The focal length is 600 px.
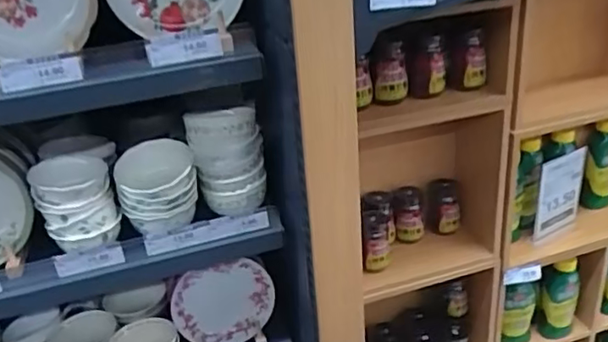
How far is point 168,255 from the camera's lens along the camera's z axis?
1.014 m

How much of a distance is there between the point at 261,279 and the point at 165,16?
55.3cm

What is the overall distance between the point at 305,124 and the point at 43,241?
47.9 centimetres

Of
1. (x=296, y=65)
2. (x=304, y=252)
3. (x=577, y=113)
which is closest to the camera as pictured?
(x=296, y=65)

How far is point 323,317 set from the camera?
138.1 cm

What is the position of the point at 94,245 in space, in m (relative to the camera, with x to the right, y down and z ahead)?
(-0.339, 0.120, 0.976)

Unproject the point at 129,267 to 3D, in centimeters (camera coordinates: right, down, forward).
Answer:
(-29.2, 16.2, 100.6)

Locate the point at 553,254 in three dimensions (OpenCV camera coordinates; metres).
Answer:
(0.614, 0.205, 1.453)

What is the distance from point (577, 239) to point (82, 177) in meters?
1.177

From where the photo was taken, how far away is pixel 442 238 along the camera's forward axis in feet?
4.770

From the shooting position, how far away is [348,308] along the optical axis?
136.1 cm

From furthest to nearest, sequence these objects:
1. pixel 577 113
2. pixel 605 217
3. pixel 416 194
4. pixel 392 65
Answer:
pixel 605 217 > pixel 416 194 > pixel 577 113 > pixel 392 65

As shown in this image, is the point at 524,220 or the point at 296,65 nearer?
the point at 296,65

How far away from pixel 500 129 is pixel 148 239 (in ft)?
2.470

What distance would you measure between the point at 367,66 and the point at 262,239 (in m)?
0.409

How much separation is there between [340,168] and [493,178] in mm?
449

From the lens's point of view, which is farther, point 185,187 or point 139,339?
point 139,339

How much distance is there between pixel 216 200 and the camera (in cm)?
105.0

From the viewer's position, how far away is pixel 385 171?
1.448 metres

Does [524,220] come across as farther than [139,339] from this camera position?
Yes

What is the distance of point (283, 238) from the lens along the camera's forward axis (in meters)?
1.048

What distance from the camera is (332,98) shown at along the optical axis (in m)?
0.897

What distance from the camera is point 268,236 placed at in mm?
1049
